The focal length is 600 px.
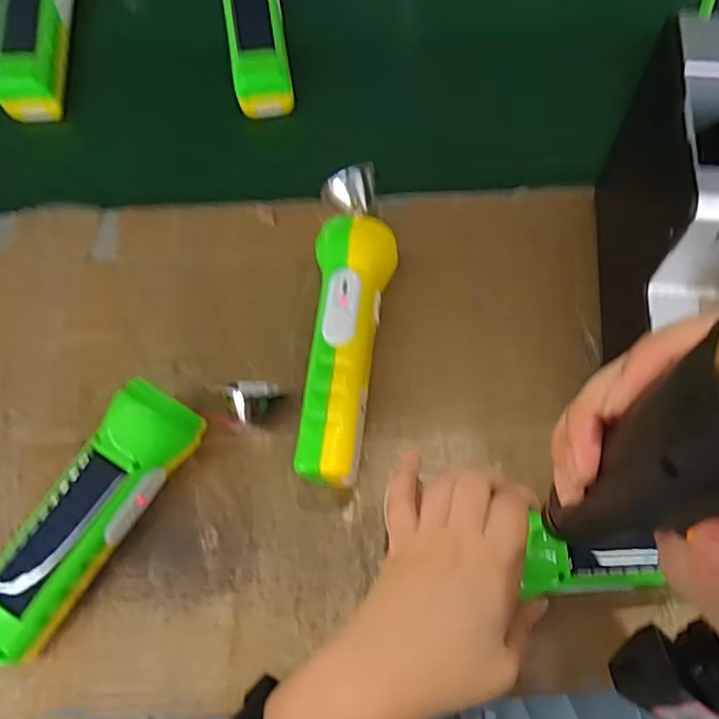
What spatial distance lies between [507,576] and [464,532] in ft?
0.099

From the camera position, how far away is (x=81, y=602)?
0.353 meters

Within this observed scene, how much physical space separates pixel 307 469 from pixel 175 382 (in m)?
0.120

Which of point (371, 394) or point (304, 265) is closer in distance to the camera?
point (371, 394)

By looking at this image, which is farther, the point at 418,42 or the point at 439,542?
the point at 418,42

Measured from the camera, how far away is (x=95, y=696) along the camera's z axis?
13.16 inches

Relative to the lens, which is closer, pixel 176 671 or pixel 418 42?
pixel 176 671

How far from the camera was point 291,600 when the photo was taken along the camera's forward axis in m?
0.347

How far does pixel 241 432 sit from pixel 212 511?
0.051 metres

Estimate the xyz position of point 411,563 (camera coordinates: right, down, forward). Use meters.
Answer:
(0.026, 0.103, 0.295)

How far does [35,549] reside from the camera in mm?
342

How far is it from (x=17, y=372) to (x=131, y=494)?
0.136 m

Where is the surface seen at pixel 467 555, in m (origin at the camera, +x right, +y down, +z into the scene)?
(0.053, 0.097, 0.287)

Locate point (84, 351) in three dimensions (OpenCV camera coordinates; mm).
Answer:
(-181, -4, 423)

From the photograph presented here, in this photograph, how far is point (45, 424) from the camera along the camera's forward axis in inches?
15.89

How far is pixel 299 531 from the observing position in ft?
1.193

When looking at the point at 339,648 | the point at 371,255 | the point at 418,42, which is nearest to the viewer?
the point at 339,648

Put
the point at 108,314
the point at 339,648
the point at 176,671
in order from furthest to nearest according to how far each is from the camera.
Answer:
the point at 108,314 → the point at 176,671 → the point at 339,648

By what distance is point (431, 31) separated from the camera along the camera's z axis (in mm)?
1011

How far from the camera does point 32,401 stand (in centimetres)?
41.0

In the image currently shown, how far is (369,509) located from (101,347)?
210 mm

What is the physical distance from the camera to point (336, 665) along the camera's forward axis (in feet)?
0.892

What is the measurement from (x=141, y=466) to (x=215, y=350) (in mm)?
100
